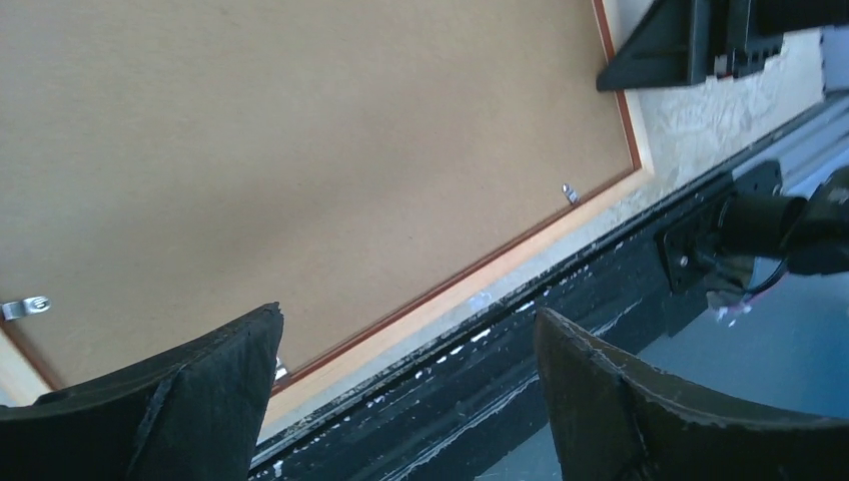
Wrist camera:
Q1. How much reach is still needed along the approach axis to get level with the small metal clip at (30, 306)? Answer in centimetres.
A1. 3.7 centimetres

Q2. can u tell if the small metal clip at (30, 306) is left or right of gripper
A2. Left

